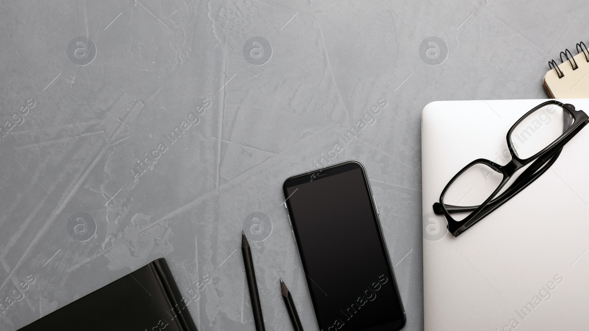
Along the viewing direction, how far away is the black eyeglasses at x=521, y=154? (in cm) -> Approximately 38.7 cm.
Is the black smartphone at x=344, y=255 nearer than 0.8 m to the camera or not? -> Yes.
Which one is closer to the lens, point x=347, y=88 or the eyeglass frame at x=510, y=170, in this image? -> The eyeglass frame at x=510, y=170.
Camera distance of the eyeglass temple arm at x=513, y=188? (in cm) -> Approximately 38.4 cm.
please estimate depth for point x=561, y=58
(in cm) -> Approximately 44.9 cm.
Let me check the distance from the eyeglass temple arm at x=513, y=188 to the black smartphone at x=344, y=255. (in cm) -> Approximately 15.3 cm.
